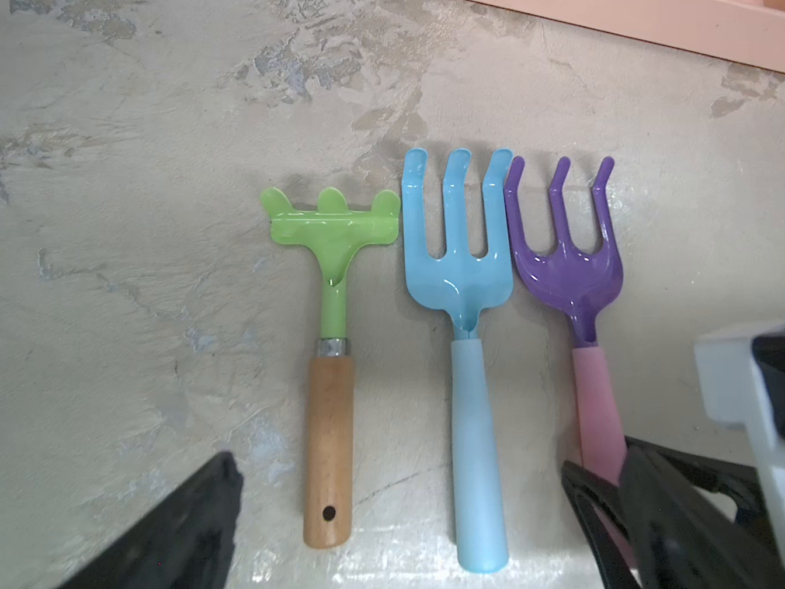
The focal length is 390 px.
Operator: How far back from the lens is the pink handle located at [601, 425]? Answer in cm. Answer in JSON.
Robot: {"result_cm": 21.0}
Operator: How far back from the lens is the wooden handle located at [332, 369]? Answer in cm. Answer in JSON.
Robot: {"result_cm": 19.4}
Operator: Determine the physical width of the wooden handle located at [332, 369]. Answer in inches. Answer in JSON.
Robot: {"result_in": 0.8}
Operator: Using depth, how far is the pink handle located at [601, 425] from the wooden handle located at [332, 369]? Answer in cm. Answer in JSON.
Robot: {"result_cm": 14.4}
